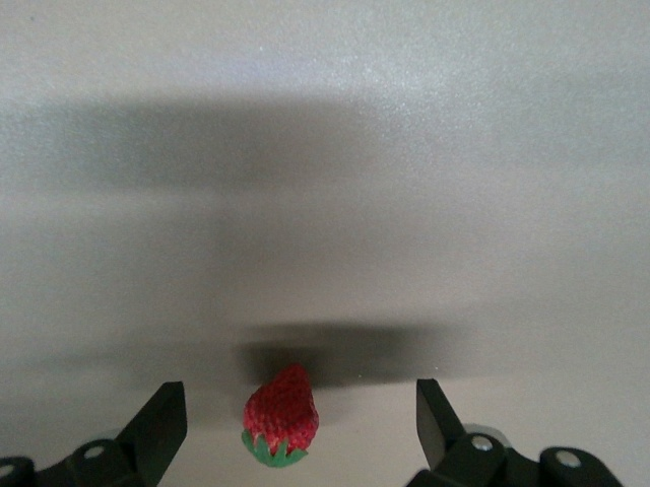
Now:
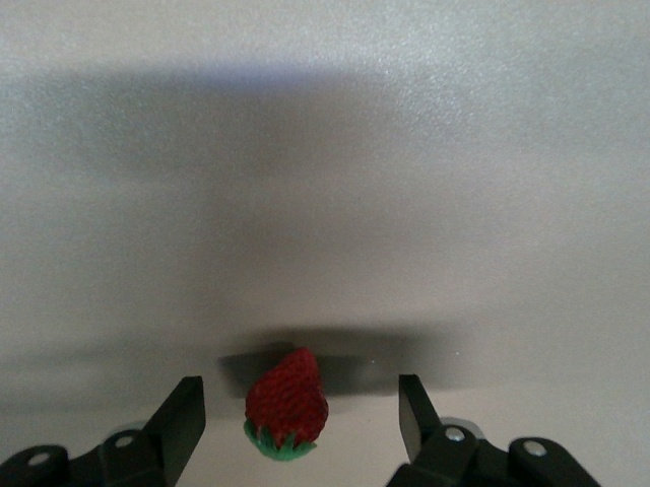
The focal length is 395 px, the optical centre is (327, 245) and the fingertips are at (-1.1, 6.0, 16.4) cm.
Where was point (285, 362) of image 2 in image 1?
[279, 376]
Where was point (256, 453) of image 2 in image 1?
[253, 458]
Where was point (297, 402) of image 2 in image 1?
[290, 413]
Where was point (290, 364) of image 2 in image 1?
[284, 378]
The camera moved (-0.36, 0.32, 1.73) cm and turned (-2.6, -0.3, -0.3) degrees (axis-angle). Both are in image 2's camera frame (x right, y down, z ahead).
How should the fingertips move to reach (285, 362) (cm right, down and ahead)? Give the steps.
Match in image 1: (279, 376)
Lens distortion: small
With the camera's turn undone = (279, 376) rotated by (2.6, 0.3, 0.3) degrees = (281, 356)
Parallax in y = 356 - 362 = -6 px, too small to triangulate
Estimated depth ~ 14.9 cm
Right of the camera = (x - centre x) * depth / focal length = (285 - 327) * 14.9 / 395 = -1.6 cm
Down from the camera = (y - centre y) * depth / focal length = (362 - 245) * 14.9 / 395 = 4.4 cm
Offset = (right, down, depth) - fingertips = (-1.6, 4.4, 14.9) - (-1.1, 6.0, 16.4) = (-0.5, -1.6, -1.5) cm
Between the fingers? maybe
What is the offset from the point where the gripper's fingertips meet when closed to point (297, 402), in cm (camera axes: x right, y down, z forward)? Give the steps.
Match in image 1: (290, 413)
Lens distortion: small
With the camera's turn undone = (290, 413) rotated by (2.6, 0.3, 0.3) degrees = (292, 392)
Parallax in y = 392 - 402 = -10 px
Pixels from centre = 392 - 245 = 147 px
Depth = (focal length * move down - pixels from centre * move ahead) / parallax = (395 * 0.32 - 147 * 1.73) / (-10) = (126.4 - 254.31) / (-10) = -127.91 / (-10) = 12.8 cm
Right of the camera = (x - centre x) * depth / focal length = (297 - 327) * 12.8 / 395 = -1.0 cm
Down from the camera = (y - centre y) * depth / focal length = (402 - 245) * 12.8 / 395 = 5.1 cm
Offset = (right, down, depth) - fingertips = (-1.0, 5.1, 12.8) - (-1.1, 6.0, 16.4) = (0.1, -0.9, -3.6) cm
Between the fingers? maybe
